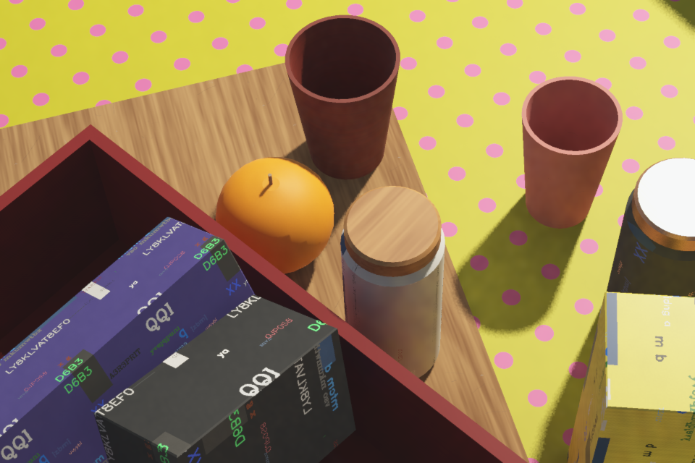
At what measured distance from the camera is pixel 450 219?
40.32 inches

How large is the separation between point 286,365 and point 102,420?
0.100 meters

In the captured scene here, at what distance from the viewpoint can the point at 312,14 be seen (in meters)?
1.140

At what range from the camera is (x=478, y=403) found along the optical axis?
0.939m

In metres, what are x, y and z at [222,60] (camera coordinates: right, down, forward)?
(-0.098, -0.135, 1.115)

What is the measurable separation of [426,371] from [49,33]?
0.430m

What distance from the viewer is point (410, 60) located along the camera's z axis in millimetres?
1110

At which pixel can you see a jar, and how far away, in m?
(394, 273), 0.833 m

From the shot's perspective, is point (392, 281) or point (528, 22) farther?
point (528, 22)

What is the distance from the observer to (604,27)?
1.123 m

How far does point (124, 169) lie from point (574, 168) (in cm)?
29.5

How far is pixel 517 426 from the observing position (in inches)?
36.64

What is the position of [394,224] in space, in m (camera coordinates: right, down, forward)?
(0.028, -0.004, 0.841)

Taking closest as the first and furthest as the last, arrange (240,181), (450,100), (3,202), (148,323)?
(148,323) < (3,202) < (240,181) < (450,100)

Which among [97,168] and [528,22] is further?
[528,22]

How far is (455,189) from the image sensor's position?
1.039 meters

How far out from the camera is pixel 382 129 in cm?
100.7

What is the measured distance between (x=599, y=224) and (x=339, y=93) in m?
0.212
